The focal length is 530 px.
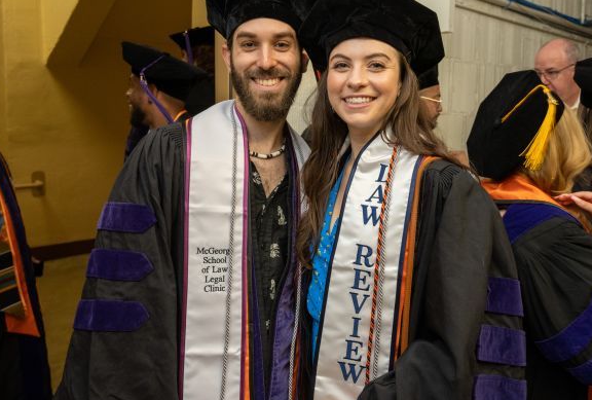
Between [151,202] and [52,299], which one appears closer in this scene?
[151,202]

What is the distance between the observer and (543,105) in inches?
56.0

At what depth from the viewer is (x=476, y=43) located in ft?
13.2

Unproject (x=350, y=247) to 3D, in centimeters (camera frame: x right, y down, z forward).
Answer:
(14, 12, 130)

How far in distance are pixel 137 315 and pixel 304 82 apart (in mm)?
1916

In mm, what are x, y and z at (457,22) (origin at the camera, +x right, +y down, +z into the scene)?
(1202, -1321, 3812)

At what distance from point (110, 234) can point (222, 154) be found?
0.36 meters

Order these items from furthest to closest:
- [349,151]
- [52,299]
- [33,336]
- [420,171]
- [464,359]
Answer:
[52,299]
[33,336]
[349,151]
[420,171]
[464,359]

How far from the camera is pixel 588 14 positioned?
18.3ft

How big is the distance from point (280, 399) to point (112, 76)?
539 centimetres

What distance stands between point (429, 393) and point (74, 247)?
18.4ft

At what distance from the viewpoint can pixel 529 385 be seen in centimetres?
148

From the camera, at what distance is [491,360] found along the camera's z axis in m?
1.14

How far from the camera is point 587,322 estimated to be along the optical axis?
1.32 m

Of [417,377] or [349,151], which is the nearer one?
[417,377]

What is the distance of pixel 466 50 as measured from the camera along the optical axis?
3.94m

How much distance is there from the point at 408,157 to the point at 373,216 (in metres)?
0.17

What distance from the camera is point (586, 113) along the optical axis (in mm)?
1944

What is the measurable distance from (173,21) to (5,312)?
177 inches

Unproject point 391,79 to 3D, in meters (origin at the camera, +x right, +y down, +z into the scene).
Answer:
(0.24, -0.31, 1.33)

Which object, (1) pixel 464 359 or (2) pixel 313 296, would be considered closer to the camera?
(1) pixel 464 359

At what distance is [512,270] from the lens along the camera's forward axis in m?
1.18

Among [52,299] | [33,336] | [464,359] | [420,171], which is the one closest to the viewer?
[464,359]
